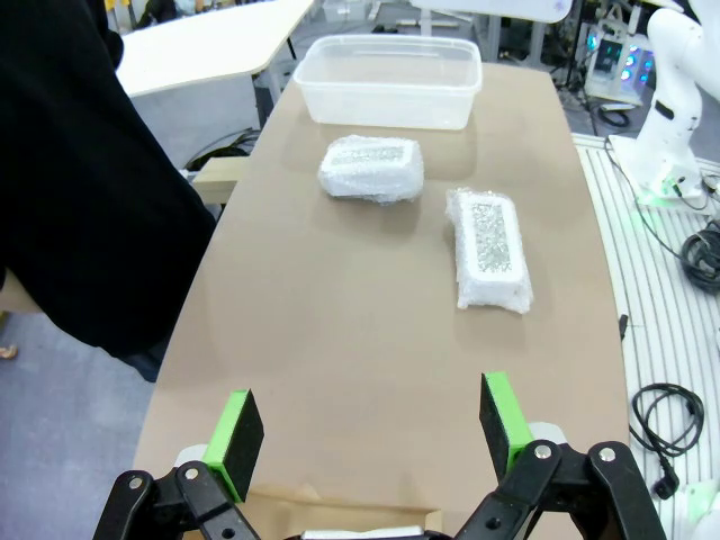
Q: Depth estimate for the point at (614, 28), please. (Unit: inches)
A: 71.0 in
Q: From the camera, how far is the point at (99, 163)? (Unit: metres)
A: 0.469 m
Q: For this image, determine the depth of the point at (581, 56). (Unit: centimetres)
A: 204.3 cm
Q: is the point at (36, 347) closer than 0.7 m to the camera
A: no
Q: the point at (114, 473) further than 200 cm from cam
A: no
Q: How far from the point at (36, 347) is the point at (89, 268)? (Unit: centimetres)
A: 164.0 cm
